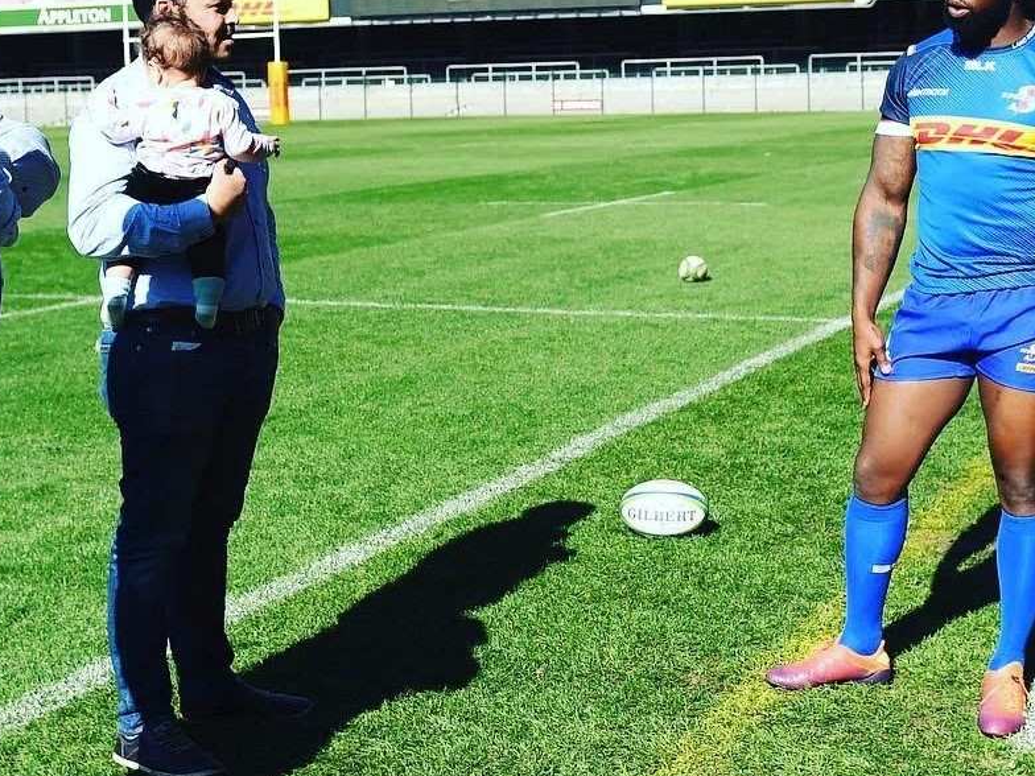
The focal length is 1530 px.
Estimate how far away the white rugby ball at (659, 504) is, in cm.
614.1
